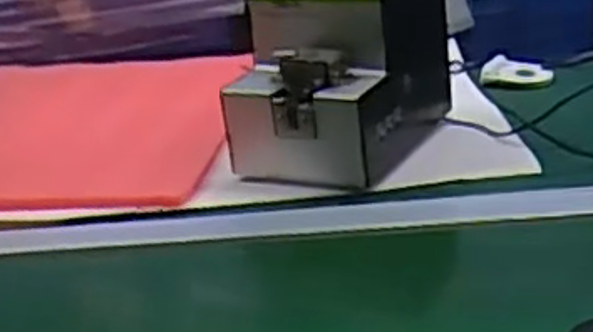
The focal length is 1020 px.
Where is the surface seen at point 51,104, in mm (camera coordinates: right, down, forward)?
(-253, -63, 1074)

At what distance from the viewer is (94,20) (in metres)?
1.200

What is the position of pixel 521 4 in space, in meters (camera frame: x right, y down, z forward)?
(0.260, -0.187, 1.171)

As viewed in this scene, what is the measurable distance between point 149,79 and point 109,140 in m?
0.078

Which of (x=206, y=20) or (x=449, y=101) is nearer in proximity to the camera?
(x=449, y=101)

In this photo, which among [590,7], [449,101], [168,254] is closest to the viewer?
[449,101]

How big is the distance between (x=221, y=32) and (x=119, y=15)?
0.399ft

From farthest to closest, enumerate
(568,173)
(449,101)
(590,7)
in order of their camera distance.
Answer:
(590,7), (449,101), (568,173)

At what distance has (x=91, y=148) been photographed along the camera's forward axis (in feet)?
3.399

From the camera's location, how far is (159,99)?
41.57 inches

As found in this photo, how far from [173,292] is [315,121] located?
650 mm

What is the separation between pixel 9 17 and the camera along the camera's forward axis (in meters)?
1.205

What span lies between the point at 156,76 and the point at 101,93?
5.9cm

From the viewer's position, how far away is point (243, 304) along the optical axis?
138.4 centimetres

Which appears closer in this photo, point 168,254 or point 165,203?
point 165,203

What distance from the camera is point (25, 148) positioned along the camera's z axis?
103.7cm

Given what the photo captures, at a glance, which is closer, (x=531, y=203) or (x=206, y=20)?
(x=531, y=203)

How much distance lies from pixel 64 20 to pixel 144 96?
208mm

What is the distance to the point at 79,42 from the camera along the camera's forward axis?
1.215 m

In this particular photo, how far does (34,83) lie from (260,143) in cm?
36.6

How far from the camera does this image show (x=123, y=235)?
834 millimetres

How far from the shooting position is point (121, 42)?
1210 millimetres

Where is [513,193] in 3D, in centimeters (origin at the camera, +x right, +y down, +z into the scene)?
(17.5, 2.2, 81.4)
